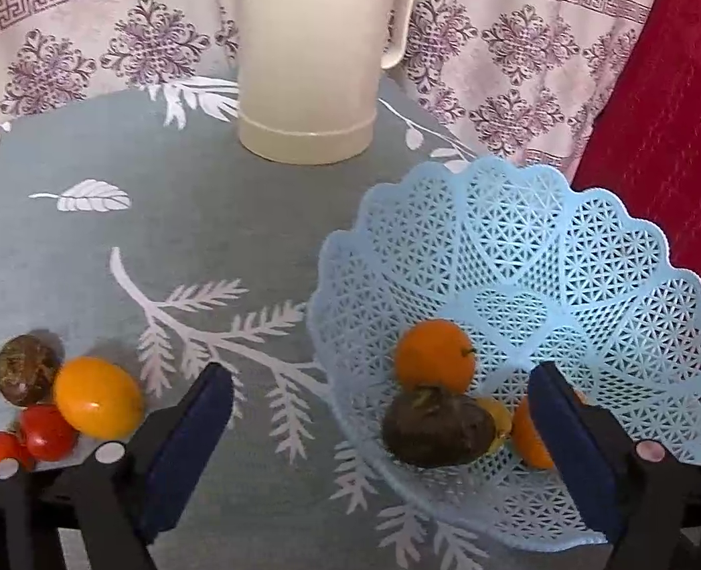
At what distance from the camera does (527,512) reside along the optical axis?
0.129 metres

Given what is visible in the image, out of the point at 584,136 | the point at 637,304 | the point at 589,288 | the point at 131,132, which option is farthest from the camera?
the point at 584,136

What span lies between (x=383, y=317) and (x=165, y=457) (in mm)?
147

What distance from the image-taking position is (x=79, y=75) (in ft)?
1.299

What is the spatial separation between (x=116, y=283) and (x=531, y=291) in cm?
25.6

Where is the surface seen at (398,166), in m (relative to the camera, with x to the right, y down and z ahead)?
(0.039, -0.097, 0.326)

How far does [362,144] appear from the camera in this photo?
338mm

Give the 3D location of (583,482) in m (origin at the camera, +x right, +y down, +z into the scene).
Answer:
(0.051, 0.046, 0.074)

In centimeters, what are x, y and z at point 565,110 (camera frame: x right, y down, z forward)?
(46.1, -37.1, 74.3)

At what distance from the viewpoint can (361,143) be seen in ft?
1.098

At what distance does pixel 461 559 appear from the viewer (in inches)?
5.62

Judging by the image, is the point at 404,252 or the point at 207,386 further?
the point at 404,252

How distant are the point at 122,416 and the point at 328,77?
259 mm

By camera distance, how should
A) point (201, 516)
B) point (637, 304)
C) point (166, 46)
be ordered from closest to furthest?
1. point (201, 516)
2. point (637, 304)
3. point (166, 46)

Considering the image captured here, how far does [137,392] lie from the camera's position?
6.63 inches

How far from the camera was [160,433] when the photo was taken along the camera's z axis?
0.081 metres

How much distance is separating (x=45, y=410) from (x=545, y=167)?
31.0 centimetres

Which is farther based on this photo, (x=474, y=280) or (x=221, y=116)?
(x=221, y=116)

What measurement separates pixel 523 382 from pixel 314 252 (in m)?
0.146

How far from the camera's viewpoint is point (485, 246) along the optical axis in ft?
0.808

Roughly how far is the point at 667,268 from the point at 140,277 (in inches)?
12.55

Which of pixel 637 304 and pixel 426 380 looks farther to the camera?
pixel 637 304

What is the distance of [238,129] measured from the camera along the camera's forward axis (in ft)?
1.103
